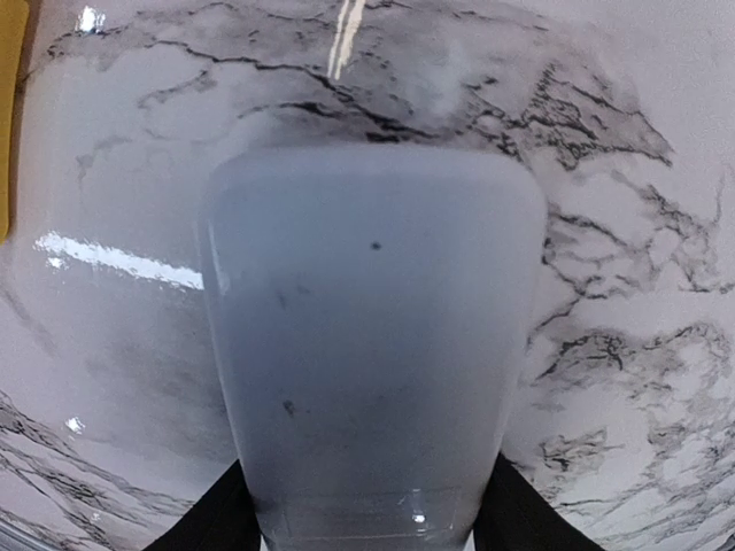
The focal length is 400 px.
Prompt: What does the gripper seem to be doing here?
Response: Holding or grasping a pale object

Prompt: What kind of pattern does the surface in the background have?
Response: Marble-like dark veining

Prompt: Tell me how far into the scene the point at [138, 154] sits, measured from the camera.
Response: ~6.4 cm

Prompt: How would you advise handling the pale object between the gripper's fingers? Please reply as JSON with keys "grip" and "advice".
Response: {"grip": "gentle but firm", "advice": "hold it evenly from both sides and move slowly so it doesn't slip"}

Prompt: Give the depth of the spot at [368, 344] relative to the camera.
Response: ~5.9 cm

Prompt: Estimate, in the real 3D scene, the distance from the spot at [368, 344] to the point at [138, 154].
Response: ~5.4 cm

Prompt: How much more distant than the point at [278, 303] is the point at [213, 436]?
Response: ~3.2 cm

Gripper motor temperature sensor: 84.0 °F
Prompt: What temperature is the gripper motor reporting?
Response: 84.0 °F

